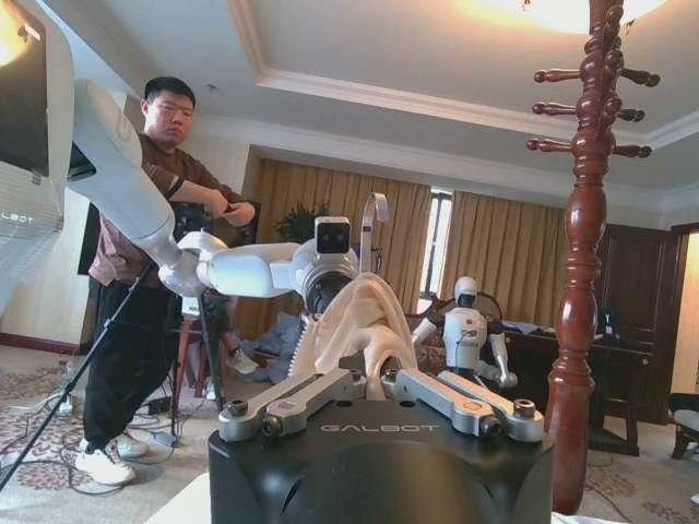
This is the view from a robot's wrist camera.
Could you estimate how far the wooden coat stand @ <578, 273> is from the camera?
Approx. 922 mm
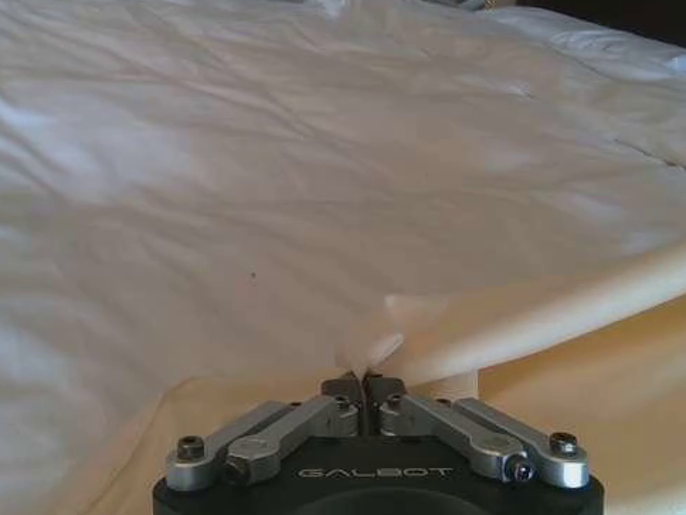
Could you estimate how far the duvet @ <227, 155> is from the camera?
Approx. 520 mm
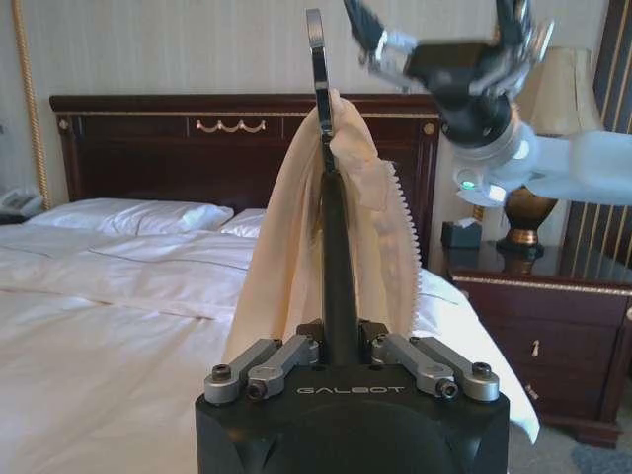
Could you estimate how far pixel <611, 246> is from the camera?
Approx. 1671 mm
